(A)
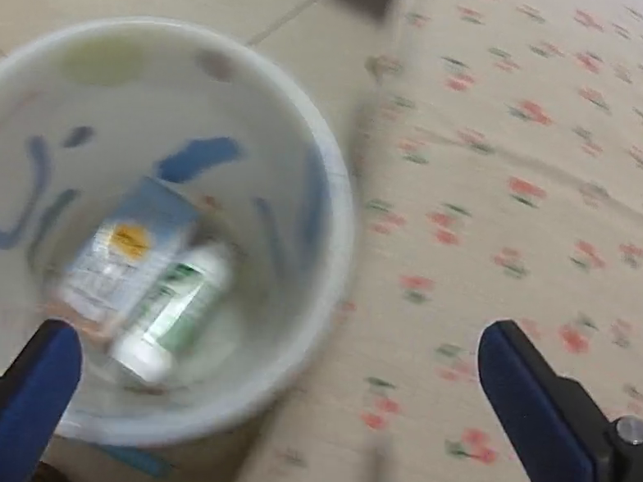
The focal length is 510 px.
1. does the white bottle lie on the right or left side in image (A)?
left
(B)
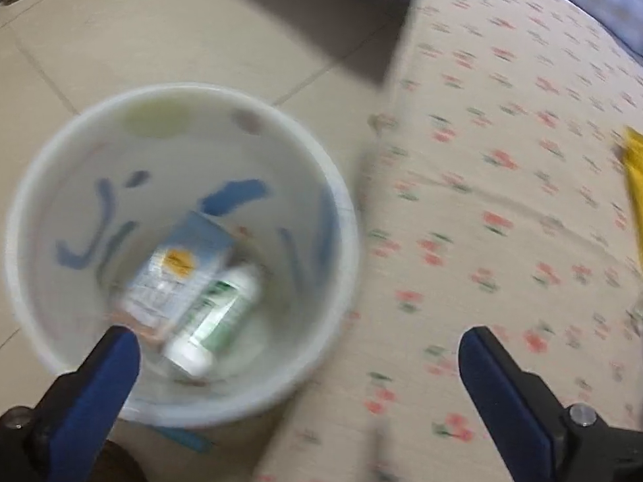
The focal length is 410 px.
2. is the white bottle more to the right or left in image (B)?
left
